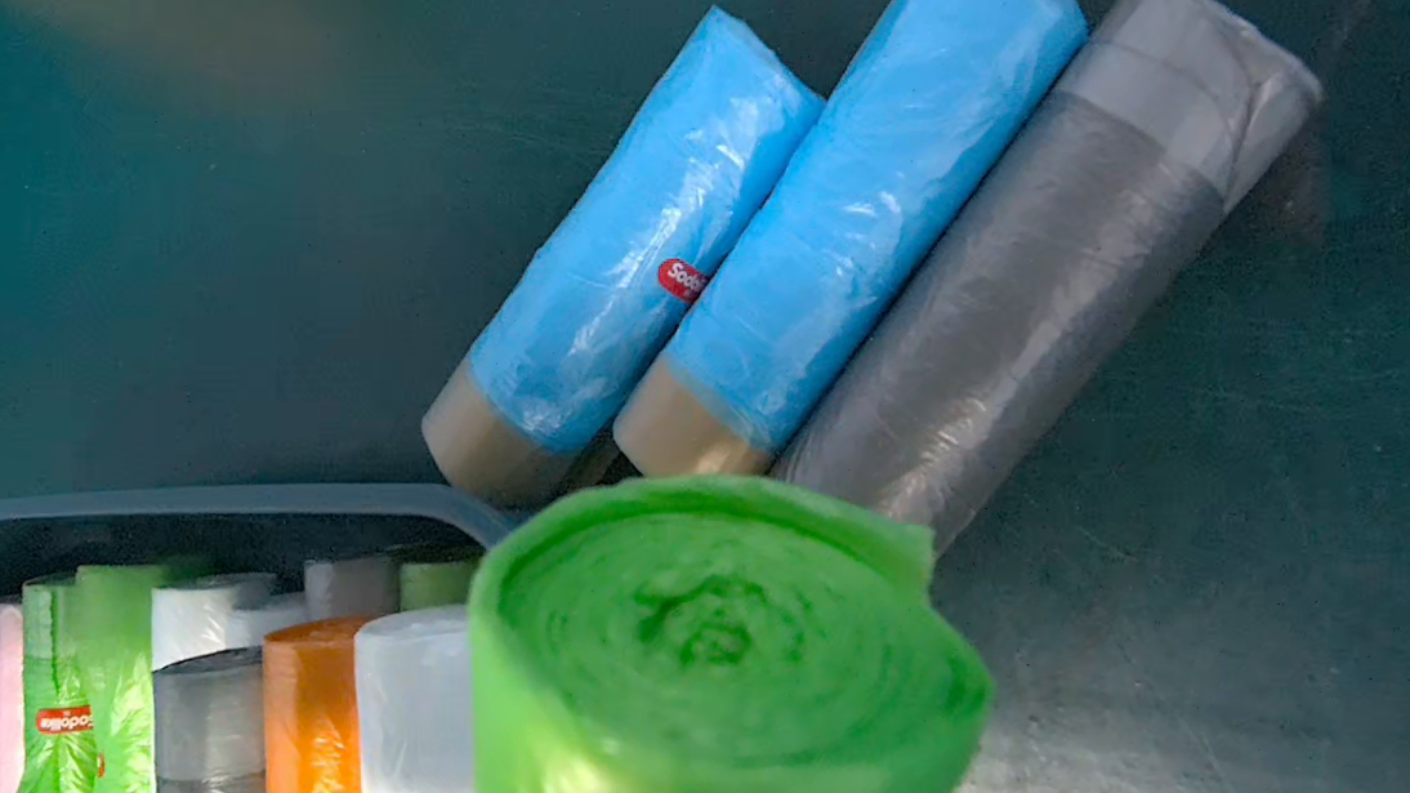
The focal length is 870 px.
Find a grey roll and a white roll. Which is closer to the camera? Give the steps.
Grey roll: pixel (1178, 105), depth ~ 18.3 cm
White roll: pixel (190, 610), depth ~ 32.0 cm
Compare the depths: 18.3 < 32.0
Closer: grey roll
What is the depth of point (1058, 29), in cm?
19.9
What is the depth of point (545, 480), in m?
0.268
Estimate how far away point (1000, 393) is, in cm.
20.1
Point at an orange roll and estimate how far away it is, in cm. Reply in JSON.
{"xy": [309, 659], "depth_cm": 24.1}
